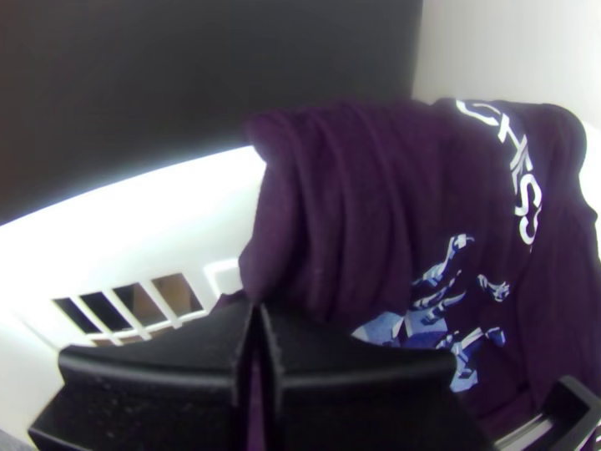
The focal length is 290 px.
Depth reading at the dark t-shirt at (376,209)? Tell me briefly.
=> Approximately 10.0cm.
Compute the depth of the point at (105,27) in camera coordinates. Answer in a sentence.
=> The depth is 38.1cm.
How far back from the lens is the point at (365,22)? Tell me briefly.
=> Estimated at 56.3cm.
